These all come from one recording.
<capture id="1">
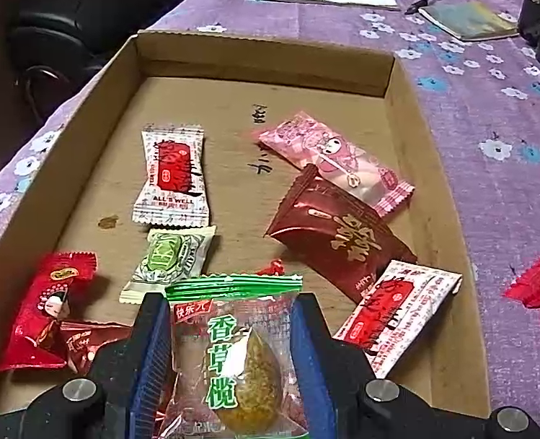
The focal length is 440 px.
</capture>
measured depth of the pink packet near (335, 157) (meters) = 0.247
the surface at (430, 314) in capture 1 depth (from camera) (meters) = 0.170
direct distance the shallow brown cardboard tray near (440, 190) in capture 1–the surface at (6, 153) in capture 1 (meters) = 1.426
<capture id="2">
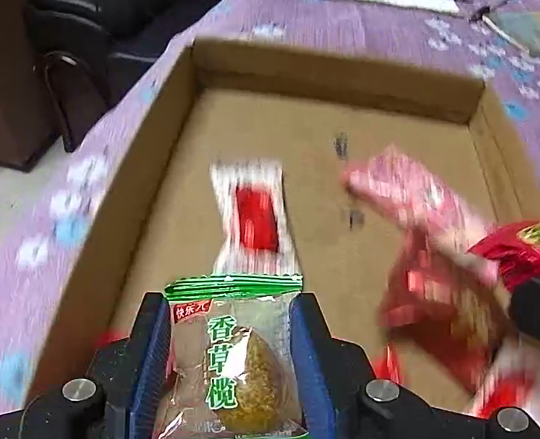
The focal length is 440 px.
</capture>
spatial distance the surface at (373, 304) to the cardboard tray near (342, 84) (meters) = 0.151
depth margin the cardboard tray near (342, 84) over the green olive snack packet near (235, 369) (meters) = 0.173
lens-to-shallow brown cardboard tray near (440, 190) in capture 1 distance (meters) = 0.220
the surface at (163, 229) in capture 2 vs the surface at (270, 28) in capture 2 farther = surface at (270, 28) in capture 2
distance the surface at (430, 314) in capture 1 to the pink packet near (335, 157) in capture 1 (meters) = 0.110
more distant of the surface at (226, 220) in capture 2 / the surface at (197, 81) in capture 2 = surface at (197, 81) in capture 2
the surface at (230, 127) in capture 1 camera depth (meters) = 0.289
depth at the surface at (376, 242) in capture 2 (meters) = 0.216
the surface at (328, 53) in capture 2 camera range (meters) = 0.266
